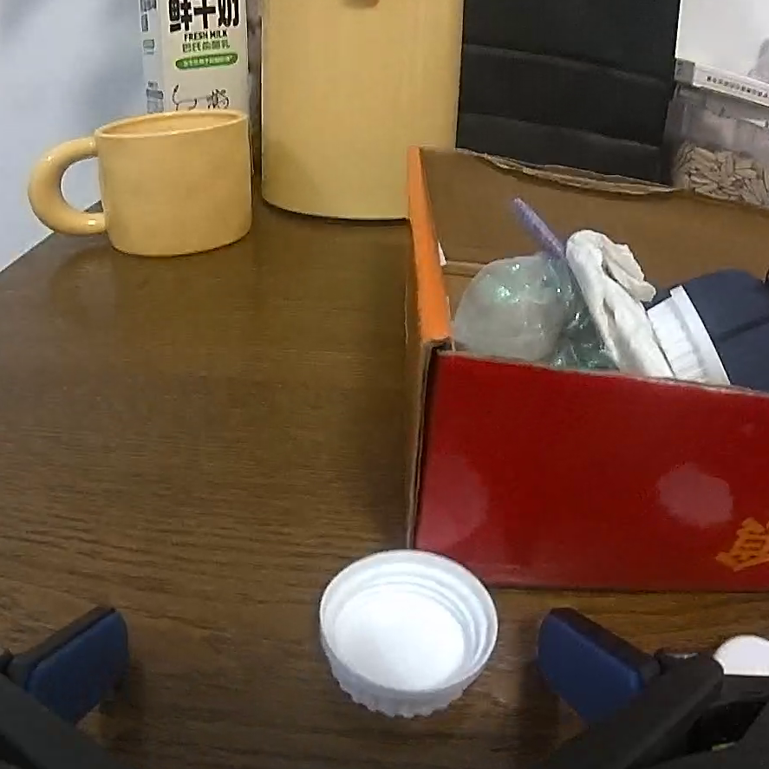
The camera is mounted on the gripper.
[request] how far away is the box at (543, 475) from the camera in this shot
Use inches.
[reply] Estimated at 5.7 in.
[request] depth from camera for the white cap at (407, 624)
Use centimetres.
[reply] It's 14.6 cm away.
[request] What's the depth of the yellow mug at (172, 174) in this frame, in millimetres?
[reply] Estimated at 340 mm.
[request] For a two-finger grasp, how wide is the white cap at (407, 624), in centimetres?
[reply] Looks like 4.1 cm.
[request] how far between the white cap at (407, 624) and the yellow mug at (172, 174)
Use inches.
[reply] I get 11.8 in.
